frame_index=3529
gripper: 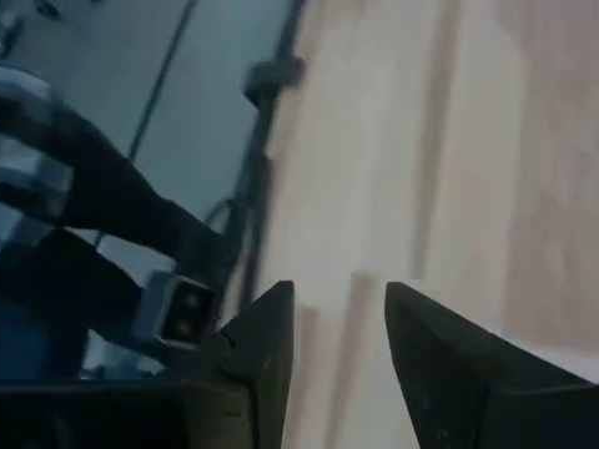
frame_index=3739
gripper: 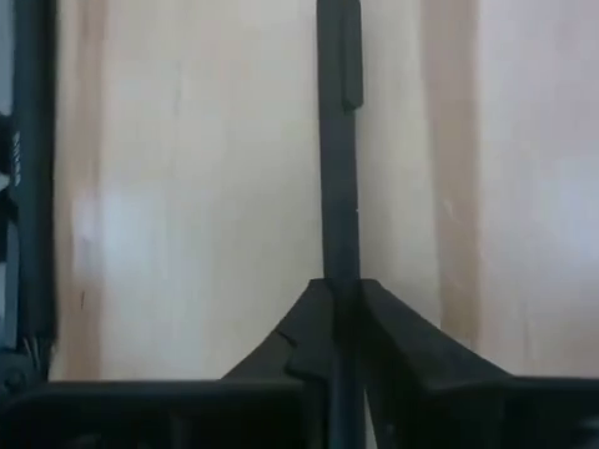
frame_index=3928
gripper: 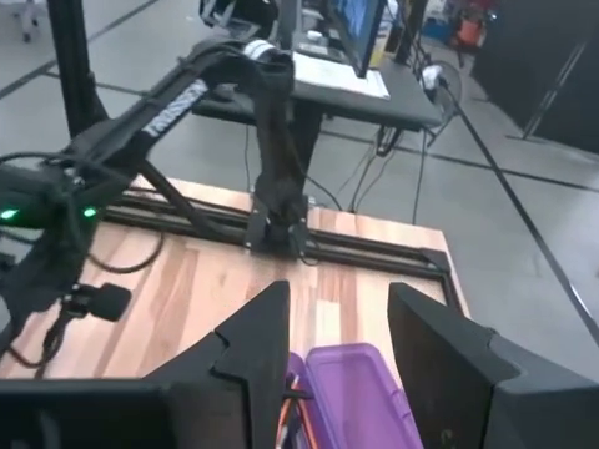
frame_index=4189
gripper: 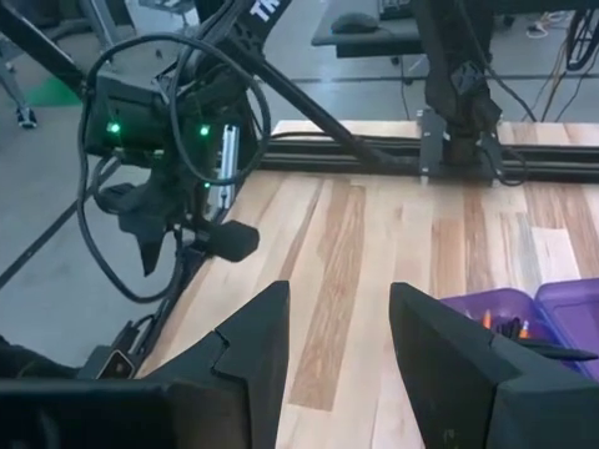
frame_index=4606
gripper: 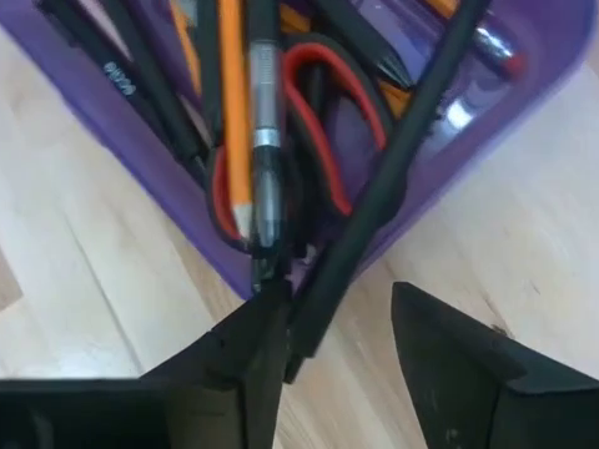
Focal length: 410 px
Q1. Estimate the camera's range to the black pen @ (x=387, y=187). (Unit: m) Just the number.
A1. 0.116

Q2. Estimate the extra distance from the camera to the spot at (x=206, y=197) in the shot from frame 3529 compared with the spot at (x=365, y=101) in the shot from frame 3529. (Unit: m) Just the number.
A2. 1.292

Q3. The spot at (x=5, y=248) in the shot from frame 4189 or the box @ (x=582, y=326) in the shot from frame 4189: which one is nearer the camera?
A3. box @ (x=582, y=326) in the shot from frame 4189

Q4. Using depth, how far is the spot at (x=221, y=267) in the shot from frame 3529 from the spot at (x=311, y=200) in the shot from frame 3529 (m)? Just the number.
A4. 0.085

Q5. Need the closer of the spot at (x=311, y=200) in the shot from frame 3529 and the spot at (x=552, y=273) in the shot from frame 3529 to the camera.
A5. spot at (x=552, y=273) in the shot from frame 3529

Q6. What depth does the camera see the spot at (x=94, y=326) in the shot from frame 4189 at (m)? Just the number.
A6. 1.613

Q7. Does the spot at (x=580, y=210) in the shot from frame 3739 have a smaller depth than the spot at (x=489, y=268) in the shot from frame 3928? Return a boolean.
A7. True

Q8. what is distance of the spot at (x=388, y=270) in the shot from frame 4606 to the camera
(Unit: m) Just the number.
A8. 0.161

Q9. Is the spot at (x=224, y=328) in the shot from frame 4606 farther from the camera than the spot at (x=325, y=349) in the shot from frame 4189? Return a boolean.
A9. False

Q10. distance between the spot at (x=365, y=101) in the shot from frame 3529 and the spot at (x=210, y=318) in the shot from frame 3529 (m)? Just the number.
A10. 0.196

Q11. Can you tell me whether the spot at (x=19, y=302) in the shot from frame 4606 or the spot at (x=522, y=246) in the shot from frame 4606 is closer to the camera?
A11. spot at (x=522, y=246) in the shot from frame 4606

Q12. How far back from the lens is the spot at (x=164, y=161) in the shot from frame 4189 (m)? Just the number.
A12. 0.403

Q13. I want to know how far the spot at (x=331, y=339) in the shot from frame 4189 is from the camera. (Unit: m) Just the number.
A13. 0.469

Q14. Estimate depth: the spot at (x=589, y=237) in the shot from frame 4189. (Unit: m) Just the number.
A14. 0.524

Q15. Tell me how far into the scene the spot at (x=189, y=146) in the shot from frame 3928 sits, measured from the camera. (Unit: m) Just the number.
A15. 2.709

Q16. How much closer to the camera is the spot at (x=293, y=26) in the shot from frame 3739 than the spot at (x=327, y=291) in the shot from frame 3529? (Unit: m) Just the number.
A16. 0.160

